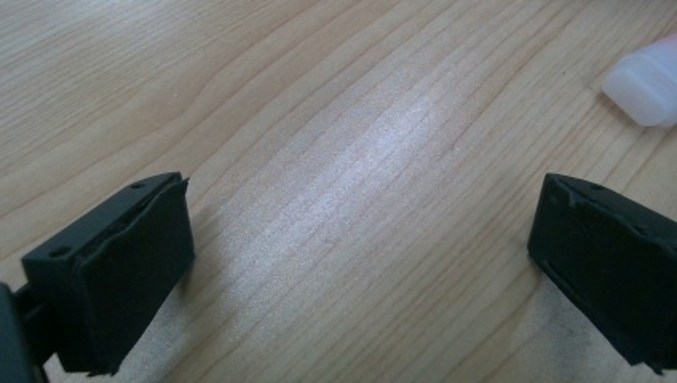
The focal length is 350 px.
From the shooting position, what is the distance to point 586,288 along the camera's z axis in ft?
0.234

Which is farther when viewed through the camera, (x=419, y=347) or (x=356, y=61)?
(x=356, y=61)

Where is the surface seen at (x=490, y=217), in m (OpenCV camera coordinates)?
(0.044, 0.008, 0.101)

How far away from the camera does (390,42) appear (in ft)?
0.413

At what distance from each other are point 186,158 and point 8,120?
0.200 ft

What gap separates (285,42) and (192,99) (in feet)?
0.128

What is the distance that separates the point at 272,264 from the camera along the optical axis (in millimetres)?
95

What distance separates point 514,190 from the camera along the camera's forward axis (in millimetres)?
104

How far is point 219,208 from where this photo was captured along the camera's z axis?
10.1cm

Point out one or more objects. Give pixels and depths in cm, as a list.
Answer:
- cap (647, 78): 10.5 cm

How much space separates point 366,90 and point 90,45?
0.101 m

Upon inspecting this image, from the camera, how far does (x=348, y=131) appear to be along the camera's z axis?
0.365 feet

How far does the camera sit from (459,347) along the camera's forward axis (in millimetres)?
88

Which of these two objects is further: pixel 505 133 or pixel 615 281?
pixel 505 133

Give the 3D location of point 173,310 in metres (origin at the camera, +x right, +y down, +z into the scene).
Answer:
(-0.043, 0.031, 0.090)

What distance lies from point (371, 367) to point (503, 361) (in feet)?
0.110

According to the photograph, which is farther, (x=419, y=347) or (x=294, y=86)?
(x=294, y=86)

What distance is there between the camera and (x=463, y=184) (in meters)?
0.105
